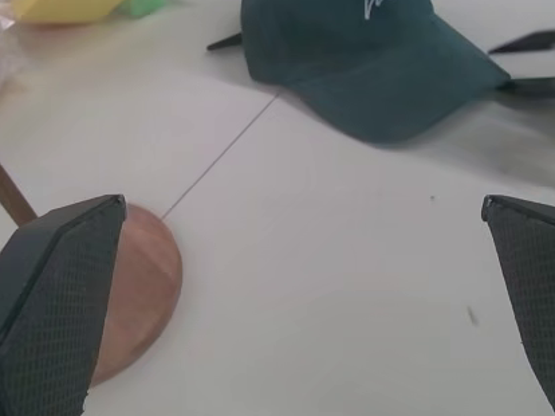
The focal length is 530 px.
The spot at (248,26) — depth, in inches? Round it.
It's 17 inches away.
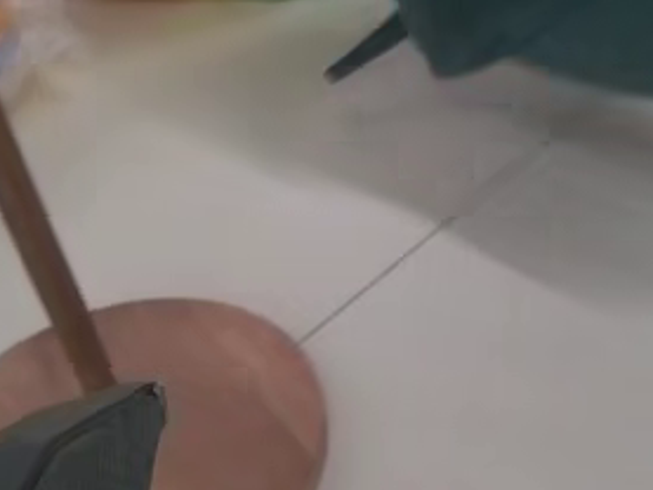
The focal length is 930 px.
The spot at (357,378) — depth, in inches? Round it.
It's 13 inches away.
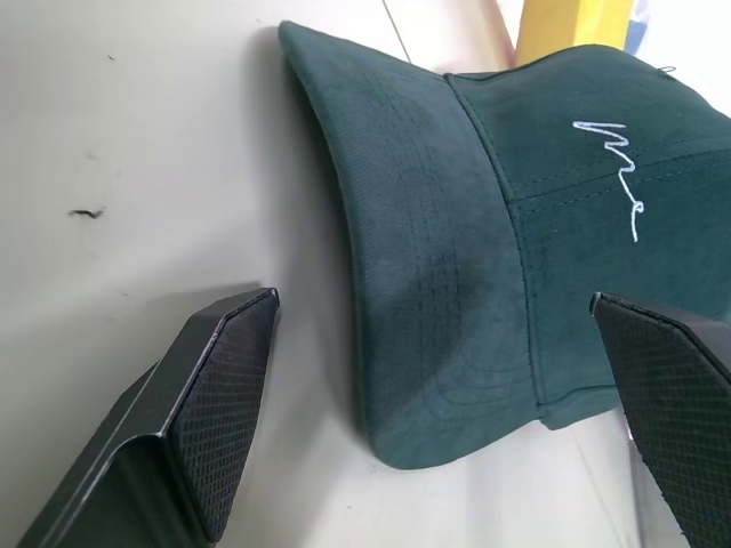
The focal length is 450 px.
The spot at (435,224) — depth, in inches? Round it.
It's 5 inches away.
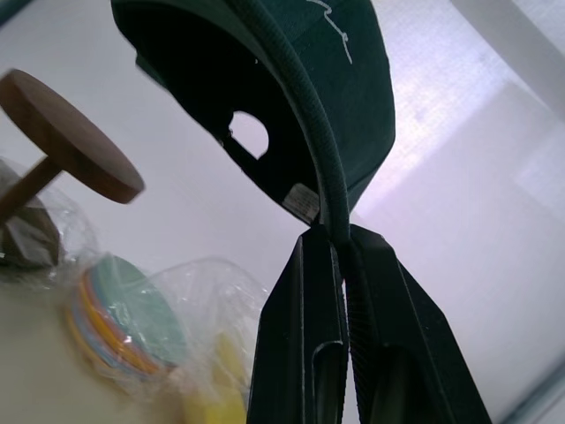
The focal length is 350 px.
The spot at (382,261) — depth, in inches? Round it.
It's 3 inches away.
